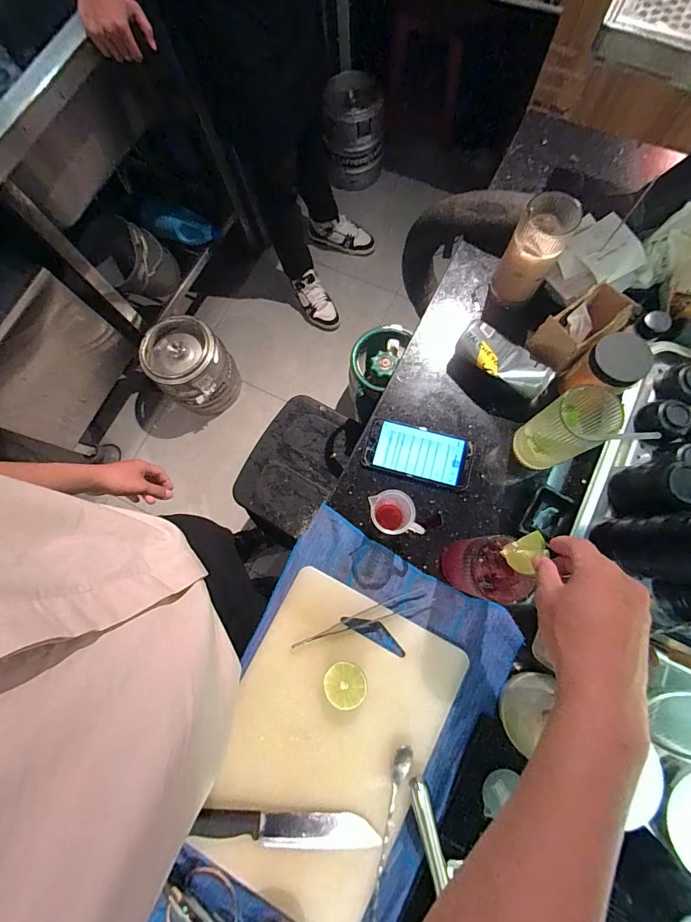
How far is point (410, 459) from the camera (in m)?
0.56
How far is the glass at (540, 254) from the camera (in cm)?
54.7
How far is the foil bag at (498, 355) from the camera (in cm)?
56.2
